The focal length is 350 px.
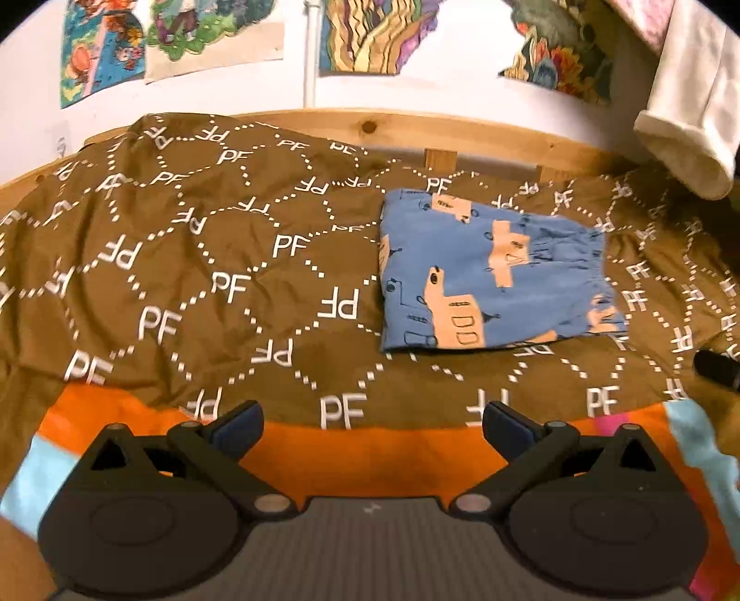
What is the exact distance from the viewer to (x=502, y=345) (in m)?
0.241

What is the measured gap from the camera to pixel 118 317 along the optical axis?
203mm

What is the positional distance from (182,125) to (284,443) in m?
0.371

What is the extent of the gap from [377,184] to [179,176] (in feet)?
0.772

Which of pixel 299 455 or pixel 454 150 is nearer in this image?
pixel 299 455

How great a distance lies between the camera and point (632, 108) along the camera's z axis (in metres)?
0.436

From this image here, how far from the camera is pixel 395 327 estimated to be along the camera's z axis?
9.56 inches

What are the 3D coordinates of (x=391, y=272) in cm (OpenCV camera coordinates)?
(1.4, -4.1, 27.3)

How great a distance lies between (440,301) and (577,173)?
416 mm

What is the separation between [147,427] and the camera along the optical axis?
0.188 metres

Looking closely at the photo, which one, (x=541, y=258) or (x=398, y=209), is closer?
(x=541, y=258)

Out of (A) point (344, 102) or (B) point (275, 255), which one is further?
(A) point (344, 102)

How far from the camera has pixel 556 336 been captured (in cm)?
24.3

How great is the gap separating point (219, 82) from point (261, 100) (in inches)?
3.38

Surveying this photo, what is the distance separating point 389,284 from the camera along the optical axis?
0.869 ft

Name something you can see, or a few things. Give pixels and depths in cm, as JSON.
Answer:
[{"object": "blue pants", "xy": [495, 278], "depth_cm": 27.3}, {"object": "wooden bed rail", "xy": [370, 127], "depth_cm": 43.6}]

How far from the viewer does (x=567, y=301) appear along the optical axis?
252mm

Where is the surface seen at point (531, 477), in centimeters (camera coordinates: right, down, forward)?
(3.6, 3.5, 6.7)
